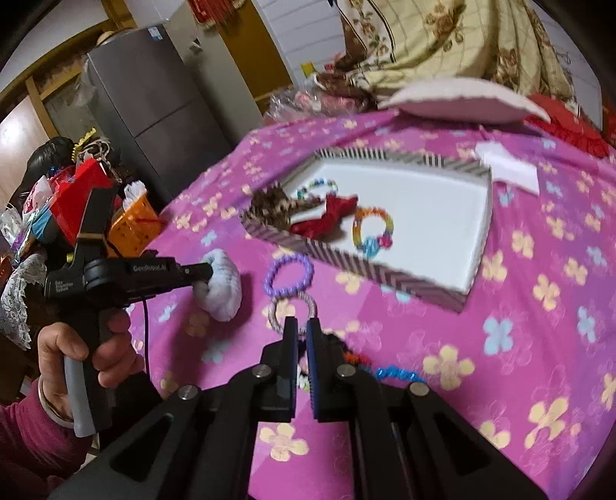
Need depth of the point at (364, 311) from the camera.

Estimated at 22.0 centimeters.

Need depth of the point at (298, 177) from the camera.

Estimated at 42.3 centimeters.

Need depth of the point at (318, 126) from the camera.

Estimated at 68.8 centimeters.

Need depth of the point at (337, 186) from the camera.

Estimated at 38.2 centimeters.

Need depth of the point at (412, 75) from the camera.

Estimated at 58.1 centimeters.

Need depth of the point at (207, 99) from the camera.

Estimated at 142.3 centimeters.

